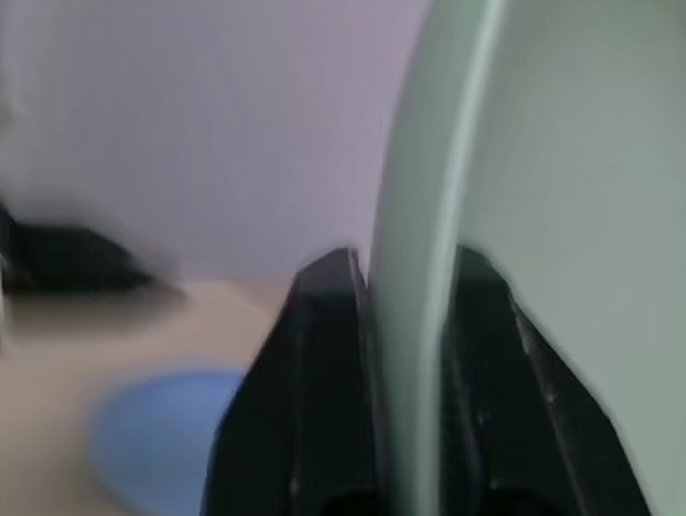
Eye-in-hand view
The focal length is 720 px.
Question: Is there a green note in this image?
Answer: Nope

Question: green plate visible?
Answer: Yep

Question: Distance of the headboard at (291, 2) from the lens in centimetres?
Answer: No headboard in this image

